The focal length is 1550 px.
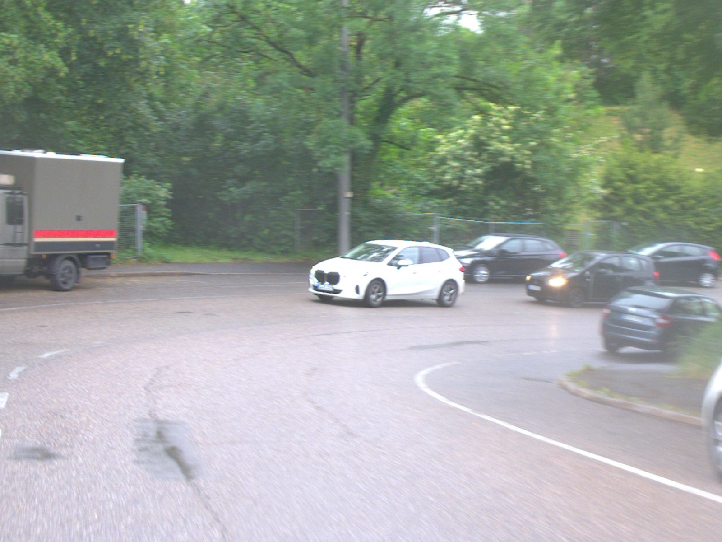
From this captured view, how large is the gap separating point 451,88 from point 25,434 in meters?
33.9

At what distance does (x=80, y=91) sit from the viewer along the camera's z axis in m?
46.1

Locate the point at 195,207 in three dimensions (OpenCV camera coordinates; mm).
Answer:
(-5565, -2115, 51980)

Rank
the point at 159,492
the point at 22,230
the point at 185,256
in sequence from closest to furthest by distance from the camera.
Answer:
1. the point at 159,492
2. the point at 22,230
3. the point at 185,256

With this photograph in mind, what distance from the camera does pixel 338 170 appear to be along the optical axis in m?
49.3

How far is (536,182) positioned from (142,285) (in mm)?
23373

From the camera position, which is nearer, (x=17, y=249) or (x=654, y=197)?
(x=17, y=249)

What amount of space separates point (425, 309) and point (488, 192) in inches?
781

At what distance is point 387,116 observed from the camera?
4819 centimetres

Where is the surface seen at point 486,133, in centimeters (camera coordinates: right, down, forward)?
(440, -481, 5417)

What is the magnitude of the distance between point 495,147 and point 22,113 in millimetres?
22221

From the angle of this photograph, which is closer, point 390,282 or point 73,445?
point 73,445

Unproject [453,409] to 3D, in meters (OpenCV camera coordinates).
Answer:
(0.91, 1.36, 15.21)

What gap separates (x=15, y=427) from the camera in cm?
1268

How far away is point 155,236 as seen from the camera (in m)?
43.9

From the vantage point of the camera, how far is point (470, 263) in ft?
128

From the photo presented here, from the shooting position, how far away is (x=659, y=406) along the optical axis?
53.5 feet

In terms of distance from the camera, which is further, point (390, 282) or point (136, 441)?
point (390, 282)

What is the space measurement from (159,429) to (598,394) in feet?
24.1

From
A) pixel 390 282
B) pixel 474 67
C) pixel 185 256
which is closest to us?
pixel 390 282

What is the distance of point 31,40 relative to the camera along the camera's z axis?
1298 inches

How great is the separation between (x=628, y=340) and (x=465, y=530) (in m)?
23.8

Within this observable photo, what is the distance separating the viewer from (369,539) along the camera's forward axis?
26.2 ft
